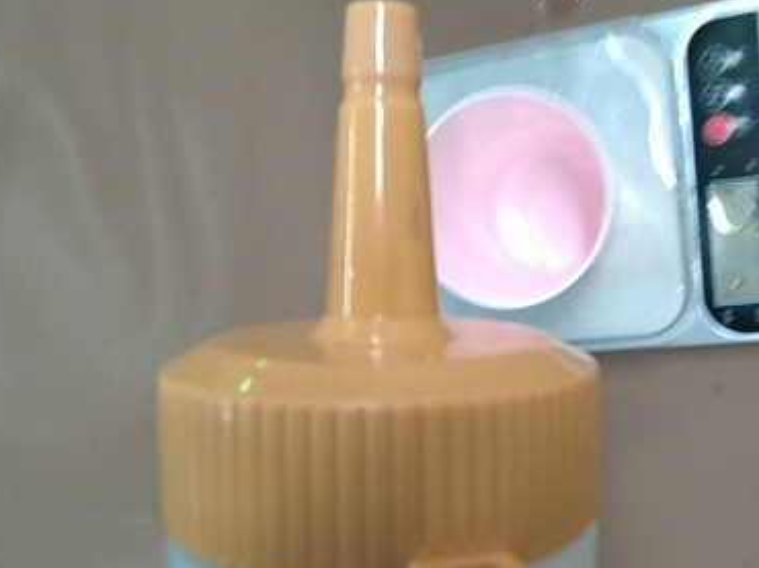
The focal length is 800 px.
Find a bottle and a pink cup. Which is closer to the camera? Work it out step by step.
Bottle: pixel (378, 466), depth ≈ 6.7 cm
Pink cup: pixel (515, 158), depth ≈ 34.7 cm
Comparison: 6.7 < 34.7
Closer: bottle
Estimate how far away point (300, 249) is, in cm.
45.1
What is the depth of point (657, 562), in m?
0.405
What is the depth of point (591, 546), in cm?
37.8
